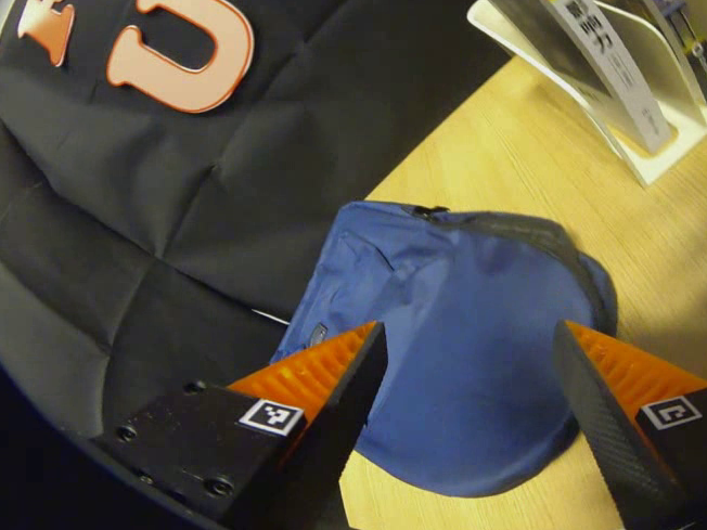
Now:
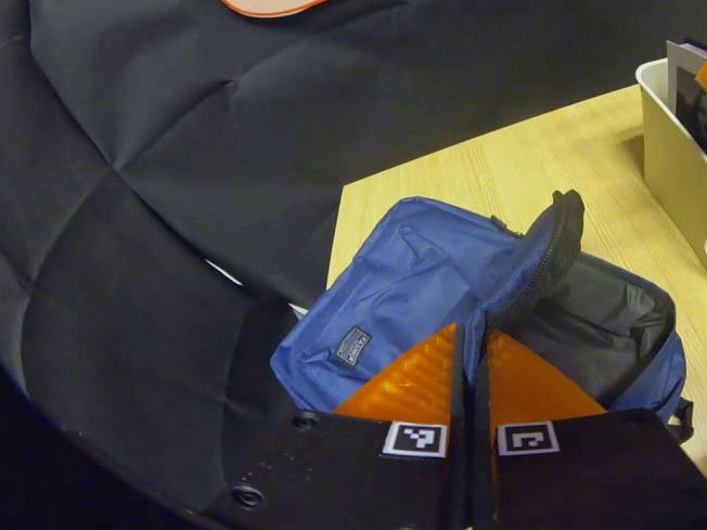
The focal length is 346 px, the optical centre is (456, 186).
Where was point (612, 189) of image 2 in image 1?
[537, 133]
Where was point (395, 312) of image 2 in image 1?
[342, 306]
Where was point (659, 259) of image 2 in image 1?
[589, 188]
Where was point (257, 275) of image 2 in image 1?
hidden
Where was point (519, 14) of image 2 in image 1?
[388, 18]
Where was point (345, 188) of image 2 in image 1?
hidden
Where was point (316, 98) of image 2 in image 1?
[280, 153]
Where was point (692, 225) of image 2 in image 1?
[605, 138]
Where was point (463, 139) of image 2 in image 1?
[419, 141]
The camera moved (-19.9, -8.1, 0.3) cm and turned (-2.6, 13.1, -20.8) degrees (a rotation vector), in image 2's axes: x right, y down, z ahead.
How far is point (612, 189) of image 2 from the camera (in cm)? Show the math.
Same point in image 1: (537, 133)
Lens distortion: too large to triangulate
Depth by eye ≈ 47.7 cm
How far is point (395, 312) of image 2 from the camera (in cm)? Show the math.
Same point in image 1: (342, 306)
Lens distortion: too large to triangulate
Depth by eye ≈ 33.4 cm
